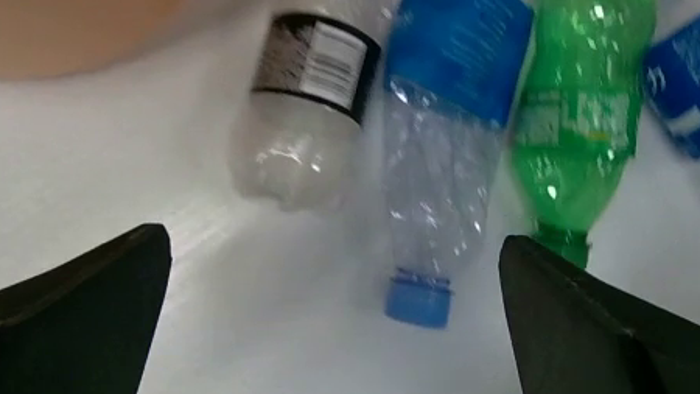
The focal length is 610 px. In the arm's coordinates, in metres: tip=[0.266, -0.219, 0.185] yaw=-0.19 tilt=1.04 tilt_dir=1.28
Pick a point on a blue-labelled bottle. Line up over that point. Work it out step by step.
Blue-labelled bottle: at (450, 91)
Where the gripper would land: (290, 255)
Gap right in the image ≈ 0.073 m
Gap up in the image ≈ 0.079 m
Image right, in the arm's axes = (cos(yaw), sin(yaw)) = (cos(-0.19), sin(-0.19)) = (0.982, -0.189)
Image up, in the arm's axes = (-sin(yaw), cos(yaw)) = (0.189, 0.982)
Move = gap right × image right + gap up × image up = 0.073 × (0.982, -0.189) + 0.079 × (0.189, 0.982) = (0.087, 0.064) m
Target = tip + move = (0.266, -0.219) + (0.087, 0.064) = (0.353, -0.155) m
Length of the move = √(0.087² + 0.064²) = 0.108 m
Already lined up (within 0.02 m)? 0.108 ≥ 0.02, so no
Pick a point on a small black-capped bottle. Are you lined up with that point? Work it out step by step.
Small black-capped bottle: at (313, 67)
Where the gripper would land: (290, 255)
Gap right in the image ≈ 0.005 m
Gap up in the image ≈ 0.080 m
Image right, in the arm's axes = (cos(yaw), sin(yaw)) = (cos(-0.19), sin(-0.19)) = (0.982, -0.189)
Image up, in the arm's axes = (-sin(yaw), cos(yaw)) = (0.189, 0.982)
Move = gap right × image right + gap up × image up = 0.005 × (0.982, -0.189) + 0.080 × (0.189, 0.982) = (0.020, 0.078) m
Target = tip + move = (0.266, -0.219) + (0.020, 0.078) = (0.286, -0.141) m
Length of the move = √(0.020² + 0.078²) = 0.081 m
Lined up (within 0.02 m)? 0.081 ≥ 0.02, so no
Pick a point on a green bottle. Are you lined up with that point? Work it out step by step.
Green bottle: at (582, 98)
Where the gripper would land: (290, 255)
Gap right in the image ≈ 0.139 m
Gap up in the image ≈ 0.077 m
Image right, in the arm's axes = (cos(yaw), sin(yaw)) = (cos(-0.19), sin(-0.19)) = (0.982, -0.189)
Image up, in the arm's axes = (-sin(yaw), cos(yaw)) = (0.189, 0.982)
Move = gap right × image right + gap up × image up = 0.139 × (0.982, -0.189) + 0.077 × (0.189, 0.982) = (0.151, 0.049) m
Target = tip + move = (0.266, -0.219) + (0.151, 0.049) = (0.417, -0.170) m
Length of the move = √(0.151² + 0.049²) = 0.159 m
Lined up (within 0.02 m)? 0.159 ≥ 0.02, so no
